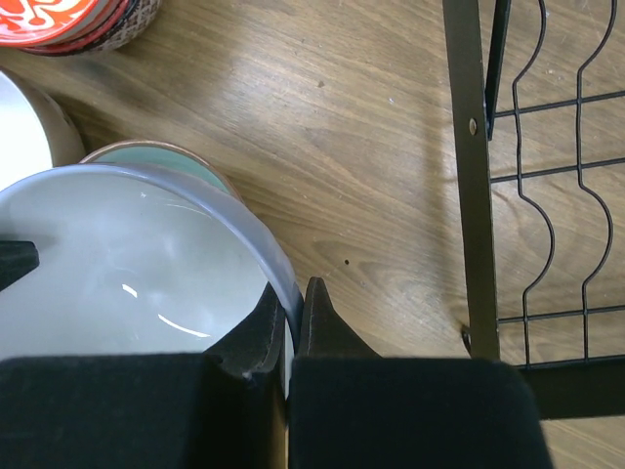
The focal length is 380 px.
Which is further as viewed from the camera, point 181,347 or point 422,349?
point 422,349

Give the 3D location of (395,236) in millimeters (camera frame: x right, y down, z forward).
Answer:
(55, 0, 261)

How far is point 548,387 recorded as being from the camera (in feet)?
0.780

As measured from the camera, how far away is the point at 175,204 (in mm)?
152

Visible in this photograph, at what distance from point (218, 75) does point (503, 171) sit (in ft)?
0.643

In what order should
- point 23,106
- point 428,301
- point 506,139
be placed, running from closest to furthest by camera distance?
point 23,106 < point 506,139 < point 428,301

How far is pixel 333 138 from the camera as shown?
0.252m

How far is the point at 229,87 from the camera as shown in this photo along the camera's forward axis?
0.824ft

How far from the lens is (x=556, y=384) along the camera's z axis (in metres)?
0.238

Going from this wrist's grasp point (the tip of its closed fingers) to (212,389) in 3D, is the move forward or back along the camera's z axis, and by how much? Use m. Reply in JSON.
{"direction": "back", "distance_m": 0.108}

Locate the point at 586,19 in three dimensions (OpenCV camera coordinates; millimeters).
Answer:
(162, -130, 227)

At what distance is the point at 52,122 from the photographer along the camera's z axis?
0.689 ft

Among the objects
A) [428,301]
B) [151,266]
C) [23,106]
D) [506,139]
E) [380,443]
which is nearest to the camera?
[380,443]

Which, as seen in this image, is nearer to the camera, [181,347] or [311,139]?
[181,347]

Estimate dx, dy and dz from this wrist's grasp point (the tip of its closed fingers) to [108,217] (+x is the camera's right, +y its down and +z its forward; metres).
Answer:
(-0.076, -0.027, 0.002)

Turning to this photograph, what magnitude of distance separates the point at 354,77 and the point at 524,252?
0.161m

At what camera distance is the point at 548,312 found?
261 mm

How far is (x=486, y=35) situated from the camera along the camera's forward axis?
23.2cm

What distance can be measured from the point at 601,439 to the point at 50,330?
0.356 metres

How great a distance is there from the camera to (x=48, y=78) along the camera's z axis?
259mm

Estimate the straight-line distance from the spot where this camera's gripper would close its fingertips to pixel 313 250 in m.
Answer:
0.119

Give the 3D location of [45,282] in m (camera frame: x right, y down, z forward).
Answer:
(-0.107, 0.018, 0.150)

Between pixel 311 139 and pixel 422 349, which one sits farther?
pixel 422 349

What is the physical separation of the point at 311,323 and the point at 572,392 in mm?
216

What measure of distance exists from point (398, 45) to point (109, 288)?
8.40 inches

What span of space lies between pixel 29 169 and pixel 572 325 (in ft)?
1.154

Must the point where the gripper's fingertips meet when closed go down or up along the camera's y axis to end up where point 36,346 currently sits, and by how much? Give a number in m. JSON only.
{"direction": "down", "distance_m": 0.023}
